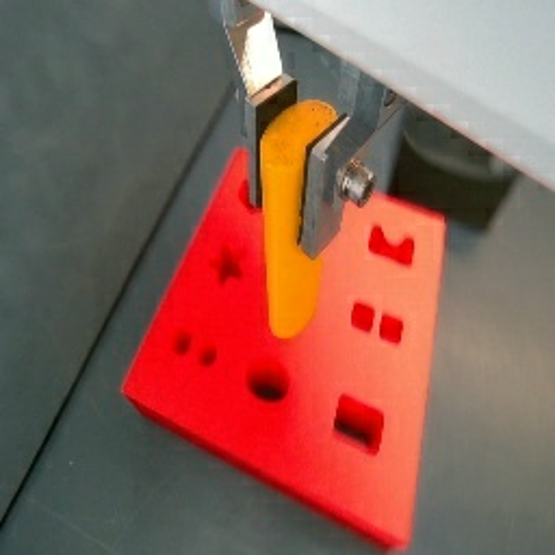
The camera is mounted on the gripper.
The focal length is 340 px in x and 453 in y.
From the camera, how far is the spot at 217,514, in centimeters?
Approx. 27.8 centimeters
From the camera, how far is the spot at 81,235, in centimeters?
Approx. 33.5 centimeters
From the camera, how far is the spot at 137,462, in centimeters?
Approx. 29.6 centimeters
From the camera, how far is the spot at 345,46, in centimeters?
Approx. 7.5 centimeters
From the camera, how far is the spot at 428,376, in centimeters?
Approx. 27.1 centimeters
